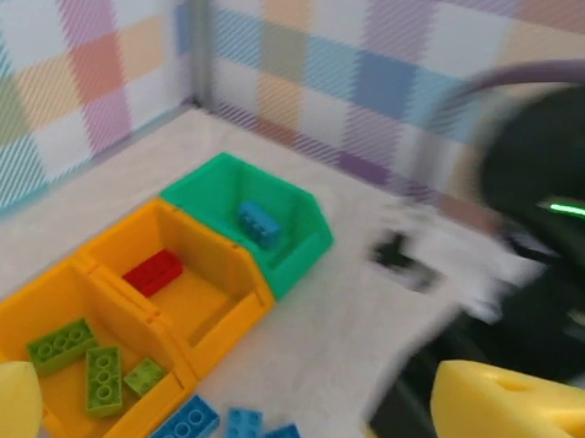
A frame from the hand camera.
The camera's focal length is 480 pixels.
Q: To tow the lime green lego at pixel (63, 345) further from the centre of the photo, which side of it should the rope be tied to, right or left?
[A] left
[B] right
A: A
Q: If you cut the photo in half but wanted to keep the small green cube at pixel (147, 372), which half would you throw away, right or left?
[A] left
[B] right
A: B
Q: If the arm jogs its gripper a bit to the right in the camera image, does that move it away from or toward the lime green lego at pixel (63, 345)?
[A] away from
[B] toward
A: A
